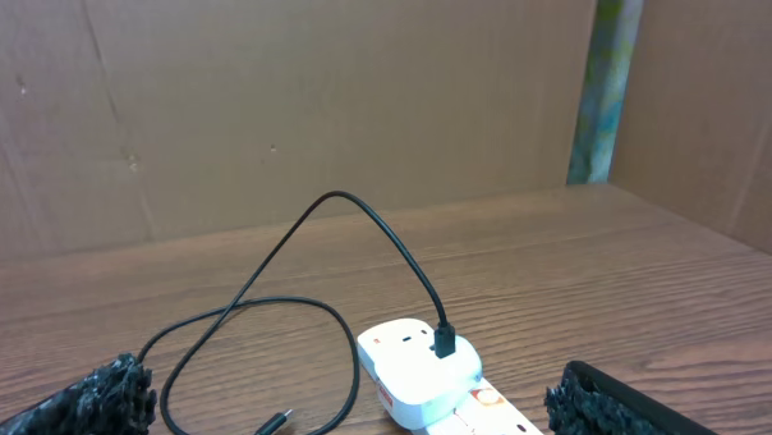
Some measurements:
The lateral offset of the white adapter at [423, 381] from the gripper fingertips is 1.6 inches to the right.
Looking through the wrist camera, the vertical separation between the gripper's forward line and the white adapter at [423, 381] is 5.1 inches down.
